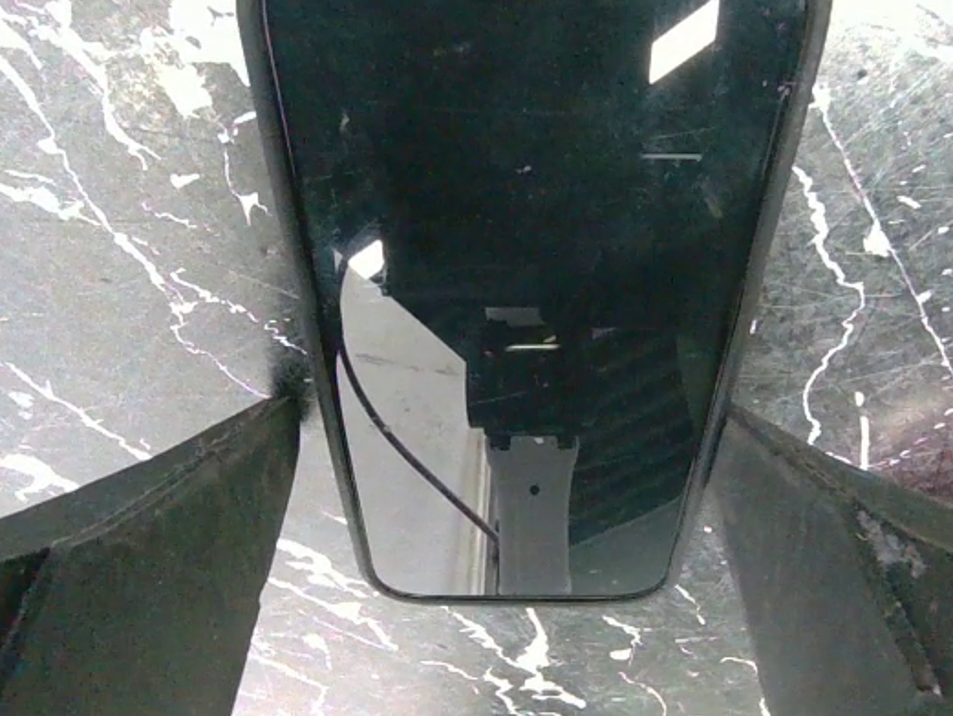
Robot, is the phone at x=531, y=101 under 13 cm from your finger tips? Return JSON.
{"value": true}
